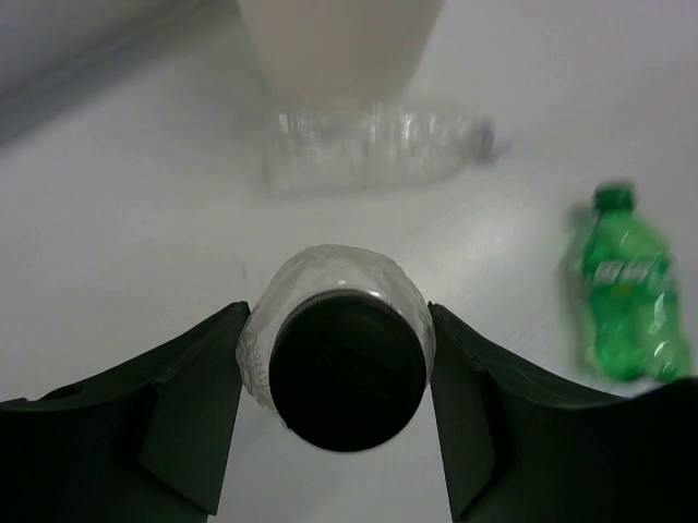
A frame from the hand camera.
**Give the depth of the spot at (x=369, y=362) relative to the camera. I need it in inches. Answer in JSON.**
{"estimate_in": 4.5}

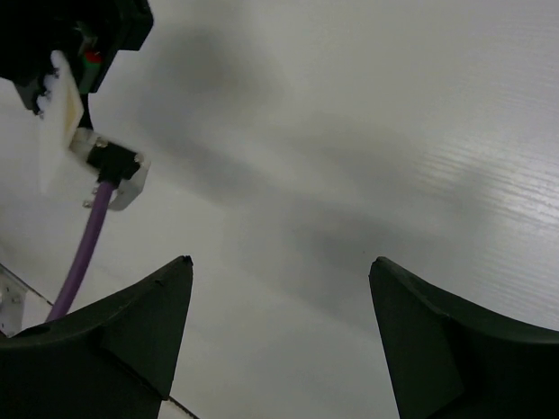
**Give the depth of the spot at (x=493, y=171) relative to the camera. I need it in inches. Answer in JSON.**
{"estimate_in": 9.1}

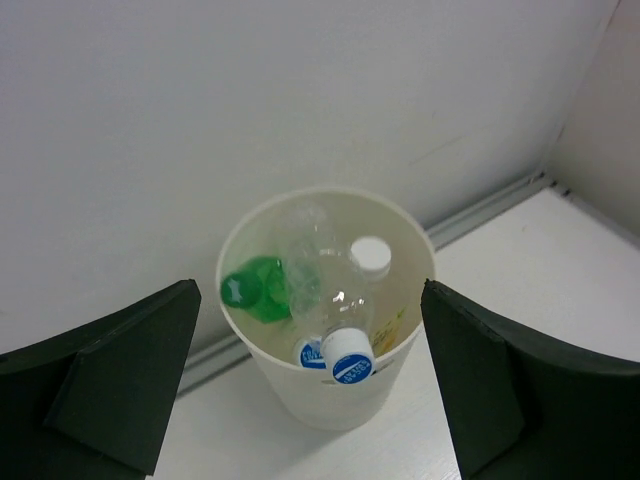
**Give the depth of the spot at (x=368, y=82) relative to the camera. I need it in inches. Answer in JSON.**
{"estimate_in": 17.0}

